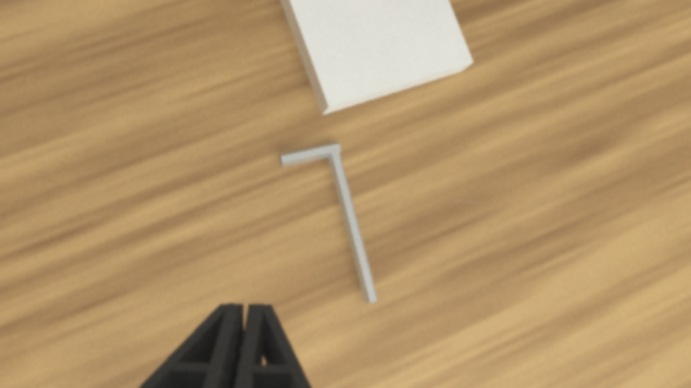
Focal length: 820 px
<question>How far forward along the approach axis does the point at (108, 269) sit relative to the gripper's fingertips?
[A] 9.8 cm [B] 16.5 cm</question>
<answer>[A] 9.8 cm</answer>
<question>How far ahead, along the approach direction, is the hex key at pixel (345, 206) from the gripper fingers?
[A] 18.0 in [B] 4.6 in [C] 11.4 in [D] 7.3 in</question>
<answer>[B] 4.6 in</answer>
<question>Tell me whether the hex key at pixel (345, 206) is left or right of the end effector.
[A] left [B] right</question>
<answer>[B] right</answer>
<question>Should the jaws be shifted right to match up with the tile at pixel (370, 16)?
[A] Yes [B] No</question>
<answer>[A] Yes</answer>
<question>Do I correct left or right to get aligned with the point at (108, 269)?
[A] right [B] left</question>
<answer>[B] left</answer>
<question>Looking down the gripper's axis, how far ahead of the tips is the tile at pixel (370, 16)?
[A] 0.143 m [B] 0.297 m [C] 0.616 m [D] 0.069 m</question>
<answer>[A] 0.143 m</answer>
